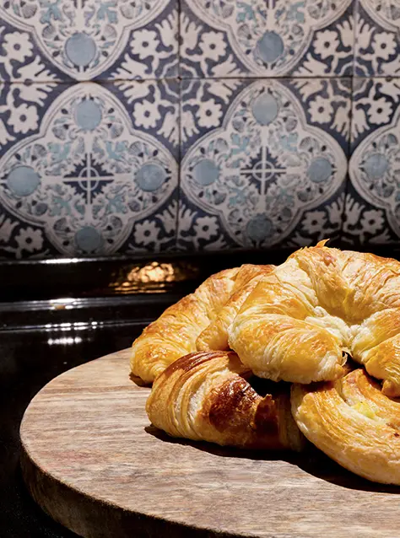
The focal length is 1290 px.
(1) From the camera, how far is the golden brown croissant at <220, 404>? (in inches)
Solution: 33.4 inches
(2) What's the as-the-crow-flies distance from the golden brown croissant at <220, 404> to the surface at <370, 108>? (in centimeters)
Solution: 44.5 centimeters
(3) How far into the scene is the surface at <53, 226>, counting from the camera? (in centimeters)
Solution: 117.2 centimeters
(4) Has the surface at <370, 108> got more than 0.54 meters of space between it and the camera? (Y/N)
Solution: Y
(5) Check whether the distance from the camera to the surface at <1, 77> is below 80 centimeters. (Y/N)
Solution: N
